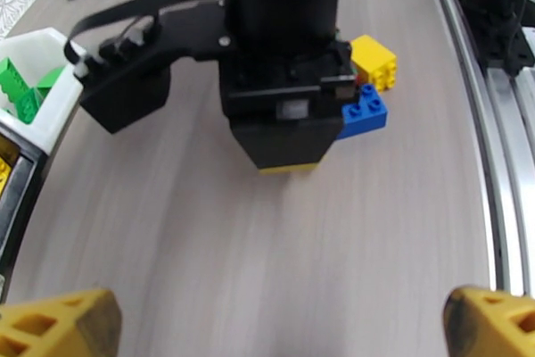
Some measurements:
> Where would the green brick at (7,76) land, bottom or top, once the image is given a quarter-turn clockwise?
A. bottom
B. top
B
> Quick one, camera's view: which side of the green brick at (7,76) is farther from the gripper, left or right?
A. right
B. left
B
